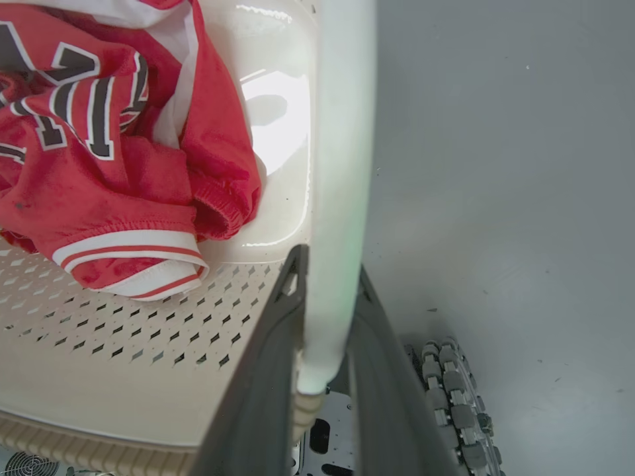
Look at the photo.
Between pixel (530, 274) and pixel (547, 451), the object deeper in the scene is pixel (547, 451).
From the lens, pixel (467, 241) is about 0.36 meters away.
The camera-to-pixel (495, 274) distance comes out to 0.36 meters.
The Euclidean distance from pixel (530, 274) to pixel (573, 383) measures 0.15 meters.
